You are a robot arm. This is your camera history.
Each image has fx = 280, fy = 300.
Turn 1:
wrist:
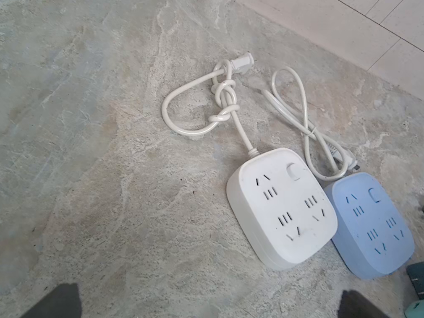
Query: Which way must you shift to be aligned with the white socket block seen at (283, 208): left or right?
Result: Pretty sure it's right.
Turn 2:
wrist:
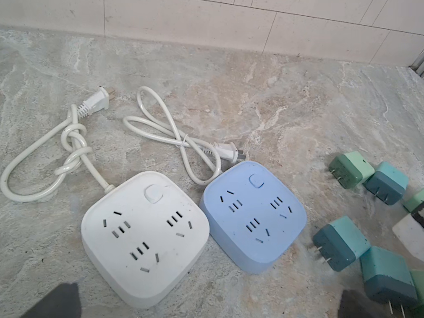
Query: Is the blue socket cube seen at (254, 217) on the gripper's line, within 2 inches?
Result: No.
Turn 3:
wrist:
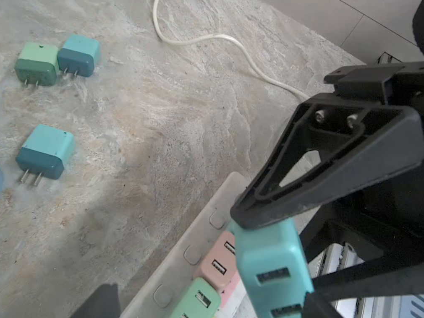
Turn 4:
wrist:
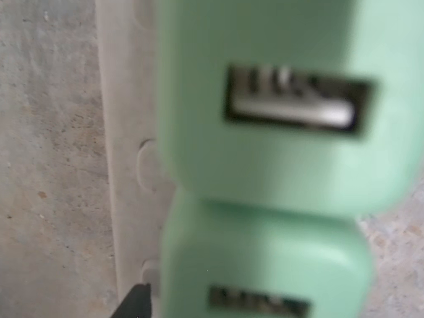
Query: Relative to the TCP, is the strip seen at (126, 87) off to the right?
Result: No.
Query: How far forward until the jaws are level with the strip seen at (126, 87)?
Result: Around 0.4 inches forward.
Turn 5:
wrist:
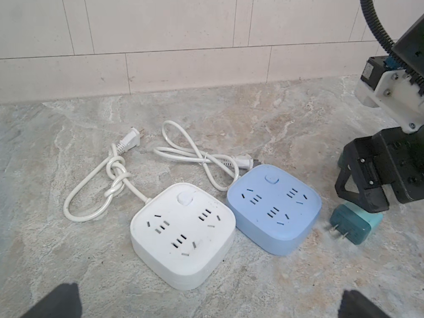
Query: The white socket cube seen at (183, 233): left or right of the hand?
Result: left
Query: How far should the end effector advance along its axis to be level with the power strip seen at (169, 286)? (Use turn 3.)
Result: That'd be 4.3 inches.
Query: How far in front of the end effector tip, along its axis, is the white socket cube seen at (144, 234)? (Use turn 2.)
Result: 5.0 inches from the fingertips.
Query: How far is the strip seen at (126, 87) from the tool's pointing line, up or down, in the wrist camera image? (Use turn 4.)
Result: Estimate: 2.6 inches up.
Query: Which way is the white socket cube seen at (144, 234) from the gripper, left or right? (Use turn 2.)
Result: Pretty sure it's left.
